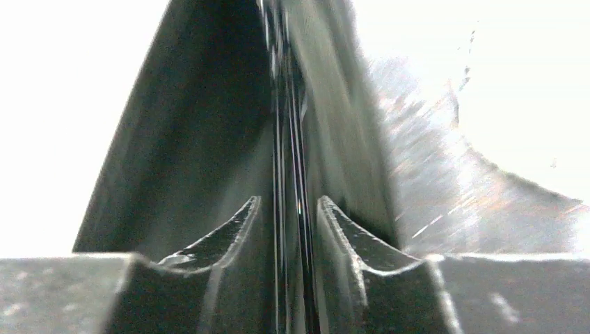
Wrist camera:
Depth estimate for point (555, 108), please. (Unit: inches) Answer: 6.9 inches
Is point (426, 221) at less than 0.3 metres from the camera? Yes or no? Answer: yes
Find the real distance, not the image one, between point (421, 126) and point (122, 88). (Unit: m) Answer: 0.587 metres
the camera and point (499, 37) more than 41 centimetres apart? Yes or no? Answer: no
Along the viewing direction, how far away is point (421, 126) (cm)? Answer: 23.4 centimetres
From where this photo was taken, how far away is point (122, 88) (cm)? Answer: 59.8 centimetres
